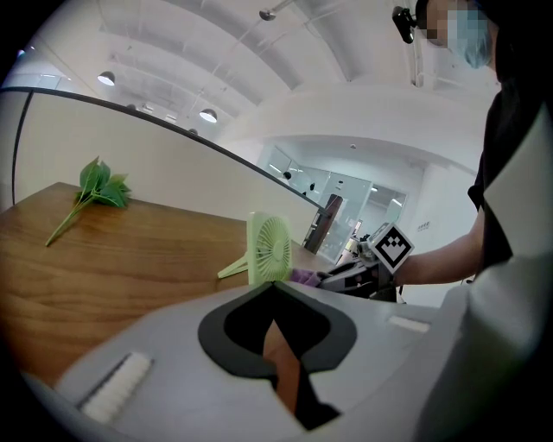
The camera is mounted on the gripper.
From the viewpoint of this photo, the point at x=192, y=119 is 153.5 inches away.
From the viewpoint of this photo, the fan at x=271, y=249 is 8.4 inches away.
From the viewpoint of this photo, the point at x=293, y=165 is 169.2 inches away.
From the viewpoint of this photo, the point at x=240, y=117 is 161.4 inches away.
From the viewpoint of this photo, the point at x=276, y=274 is 8.3 inches away.
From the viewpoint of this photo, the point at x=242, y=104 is 139.2 inches away.
